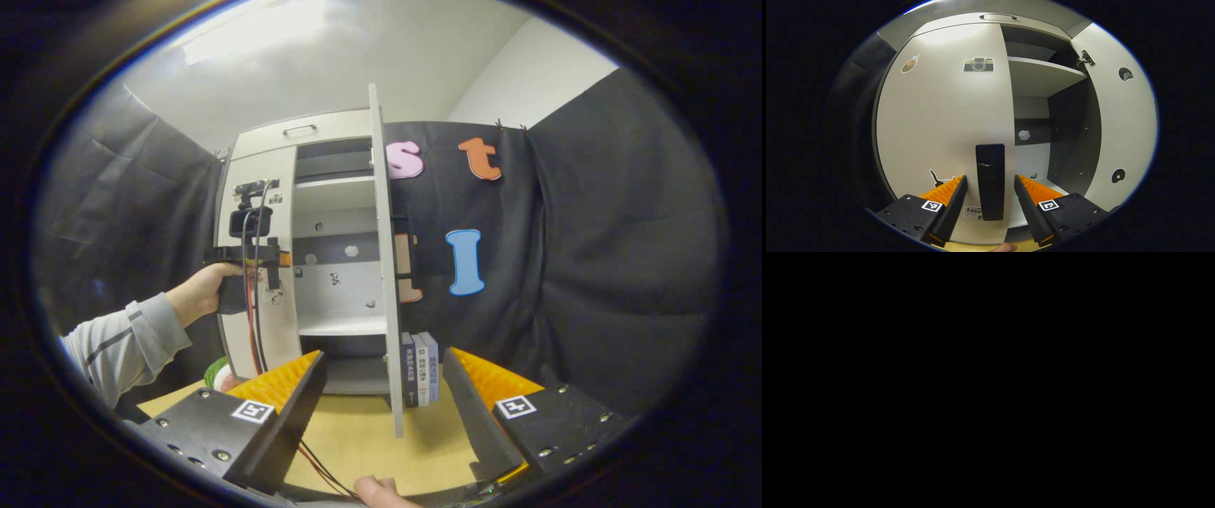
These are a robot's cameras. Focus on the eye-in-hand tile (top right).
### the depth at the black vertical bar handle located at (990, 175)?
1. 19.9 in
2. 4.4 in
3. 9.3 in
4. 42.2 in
2

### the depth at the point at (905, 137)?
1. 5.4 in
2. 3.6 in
1

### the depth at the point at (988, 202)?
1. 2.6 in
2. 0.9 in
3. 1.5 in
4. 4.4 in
4

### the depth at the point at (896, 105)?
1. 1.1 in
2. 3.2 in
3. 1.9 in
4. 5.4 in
4

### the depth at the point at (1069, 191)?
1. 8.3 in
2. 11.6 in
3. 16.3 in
2

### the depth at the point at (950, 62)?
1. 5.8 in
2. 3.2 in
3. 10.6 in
1

